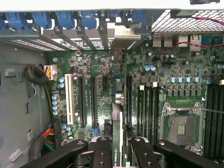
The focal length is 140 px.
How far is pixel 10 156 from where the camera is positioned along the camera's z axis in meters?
0.153

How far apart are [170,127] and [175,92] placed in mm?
63

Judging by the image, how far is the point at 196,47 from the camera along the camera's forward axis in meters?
0.205

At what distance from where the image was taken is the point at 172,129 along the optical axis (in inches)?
9.78

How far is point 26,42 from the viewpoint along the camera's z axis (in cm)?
14.8

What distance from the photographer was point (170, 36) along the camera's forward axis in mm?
214

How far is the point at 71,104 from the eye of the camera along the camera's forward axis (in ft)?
0.762

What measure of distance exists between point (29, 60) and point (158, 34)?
0.189m

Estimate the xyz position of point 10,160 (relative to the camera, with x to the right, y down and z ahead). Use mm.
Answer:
(-113, 84, 153)

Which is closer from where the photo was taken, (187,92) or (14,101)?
(14,101)

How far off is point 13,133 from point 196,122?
11.18 inches

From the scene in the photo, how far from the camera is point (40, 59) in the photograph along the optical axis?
0.719 ft

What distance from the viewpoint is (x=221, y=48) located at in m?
0.235

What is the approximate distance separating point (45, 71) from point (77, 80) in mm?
51

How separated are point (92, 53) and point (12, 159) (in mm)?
178

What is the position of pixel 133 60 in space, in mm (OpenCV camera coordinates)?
(38, -44, 236)

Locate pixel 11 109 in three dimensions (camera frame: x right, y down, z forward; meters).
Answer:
(-0.114, 0.027, 0.155)

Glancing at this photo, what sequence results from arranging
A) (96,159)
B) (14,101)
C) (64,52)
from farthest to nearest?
(64,52) → (14,101) → (96,159)

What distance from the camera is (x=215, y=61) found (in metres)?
0.237

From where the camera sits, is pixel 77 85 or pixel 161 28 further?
pixel 77 85

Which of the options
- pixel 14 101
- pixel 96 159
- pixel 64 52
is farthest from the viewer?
pixel 64 52

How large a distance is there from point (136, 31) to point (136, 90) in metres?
0.132
